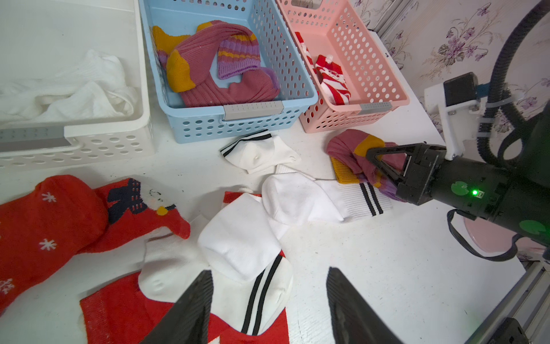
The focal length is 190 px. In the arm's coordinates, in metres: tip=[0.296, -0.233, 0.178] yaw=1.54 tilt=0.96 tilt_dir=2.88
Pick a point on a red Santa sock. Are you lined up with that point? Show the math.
Red Santa sock: at (53, 221)
Where the gripper would land, going straight down: (232, 274)
Gap right in the picture ≈ -0.172 m
Gap up in the picture ≈ 0.043 m
Picture right, in the arm's axes = (cos(yaw), sin(yaw)) = (cos(1.54), sin(1.54)) = (0.031, 1.000)
Picture up, in the arm's axes = (-sin(yaw), cos(yaw)) = (-1.000, 0.031)
Move = gap right * picture right + gap up * picture up = -0.172 * (0.031, 1.000) + 0.043 * (-1.000, 0.031) = (-0.048, -0.171) m
New position = tip + move = (0.296, -0.233) + (-0.048, -0.171) = (0.248, -0.404) m
Length of the move = sqrt((-0.048)^2 + (-0.171)^2) = 0.178 m
Lined up (within 0.02 m)? 0.178 >= 0.02, so no
